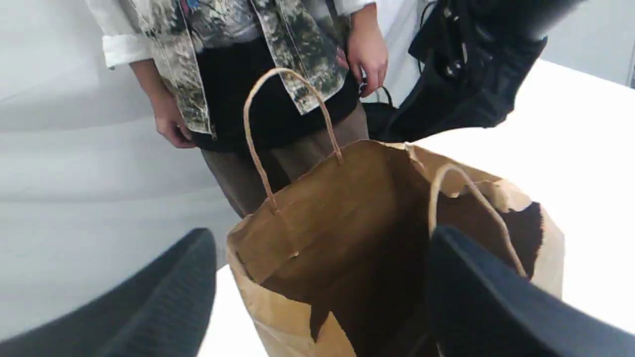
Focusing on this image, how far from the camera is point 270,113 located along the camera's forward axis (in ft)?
2.87

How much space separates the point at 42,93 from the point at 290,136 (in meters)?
0.54

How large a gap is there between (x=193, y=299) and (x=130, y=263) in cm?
134.9

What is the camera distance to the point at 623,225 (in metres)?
0.55

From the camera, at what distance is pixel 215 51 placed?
81.7 centimetres

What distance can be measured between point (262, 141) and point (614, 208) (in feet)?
1.94

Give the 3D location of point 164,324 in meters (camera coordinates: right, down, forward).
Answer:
(-0.028, 0.033, 0.086)

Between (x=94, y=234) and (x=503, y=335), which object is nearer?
(x=503, y=335)

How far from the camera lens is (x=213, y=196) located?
1.39 meters

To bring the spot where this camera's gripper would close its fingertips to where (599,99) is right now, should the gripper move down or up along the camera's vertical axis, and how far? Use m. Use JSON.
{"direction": "up", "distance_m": 0.114}

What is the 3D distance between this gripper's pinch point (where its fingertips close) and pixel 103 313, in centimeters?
5.9

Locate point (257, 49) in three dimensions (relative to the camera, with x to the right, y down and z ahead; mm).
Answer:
(-103, -192, 834)

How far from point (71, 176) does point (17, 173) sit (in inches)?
4.51

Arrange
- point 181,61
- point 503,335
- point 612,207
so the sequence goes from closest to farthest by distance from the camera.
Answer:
point 503,335, point 612,207, point 181,61

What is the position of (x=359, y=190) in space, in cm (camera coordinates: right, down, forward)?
(4.2, 3.3, 39.4)

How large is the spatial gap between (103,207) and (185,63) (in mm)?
578

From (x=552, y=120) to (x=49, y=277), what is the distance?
48.80 inches

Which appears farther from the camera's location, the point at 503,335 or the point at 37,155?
the point at 37,155

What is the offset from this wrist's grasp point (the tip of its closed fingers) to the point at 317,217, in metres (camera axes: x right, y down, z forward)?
(0.002, 0.026, 0.261)

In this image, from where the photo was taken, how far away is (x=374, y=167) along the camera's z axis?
397 mm

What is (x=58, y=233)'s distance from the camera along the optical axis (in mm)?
1155

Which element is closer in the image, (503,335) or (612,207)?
(503,335)

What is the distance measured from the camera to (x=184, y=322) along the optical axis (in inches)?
3.83

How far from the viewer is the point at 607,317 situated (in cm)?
47.6

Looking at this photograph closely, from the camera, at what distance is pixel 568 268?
1.723 feet

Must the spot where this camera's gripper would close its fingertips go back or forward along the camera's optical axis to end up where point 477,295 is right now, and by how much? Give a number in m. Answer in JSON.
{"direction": "back", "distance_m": 0.036}

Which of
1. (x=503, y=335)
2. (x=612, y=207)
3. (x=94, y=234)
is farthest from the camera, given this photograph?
(x=94, y=234)
